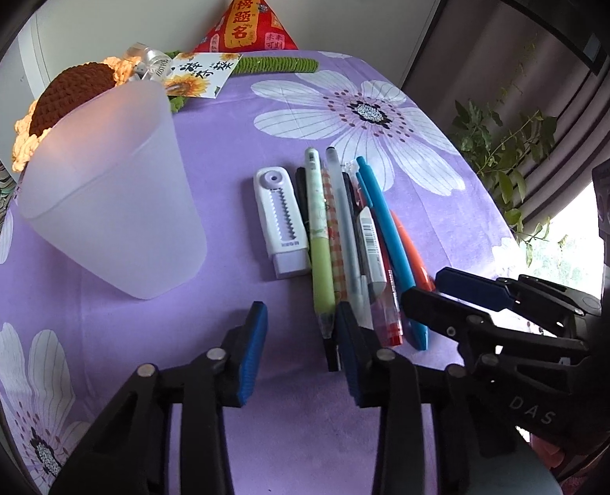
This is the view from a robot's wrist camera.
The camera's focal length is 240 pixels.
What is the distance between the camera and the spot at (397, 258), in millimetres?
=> 144
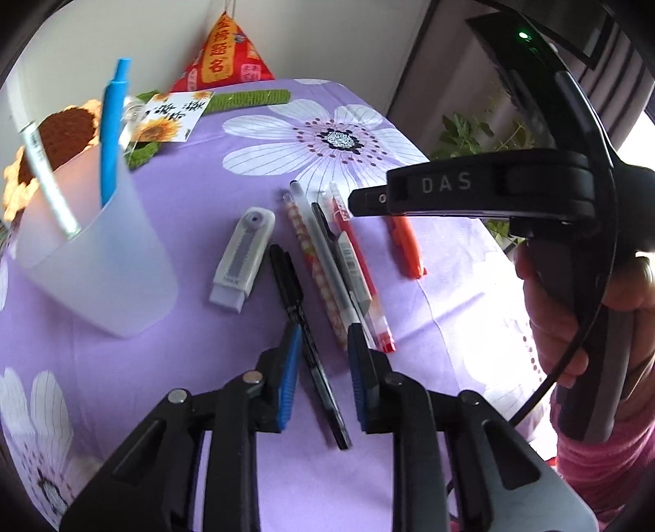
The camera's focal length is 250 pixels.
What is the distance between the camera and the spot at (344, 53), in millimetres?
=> 497
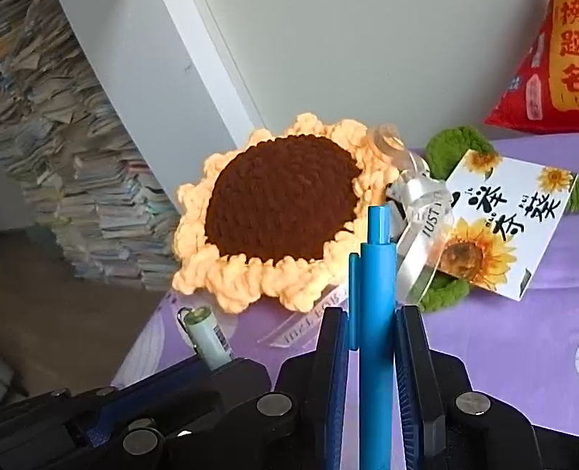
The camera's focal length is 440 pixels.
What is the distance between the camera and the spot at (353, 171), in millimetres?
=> 335
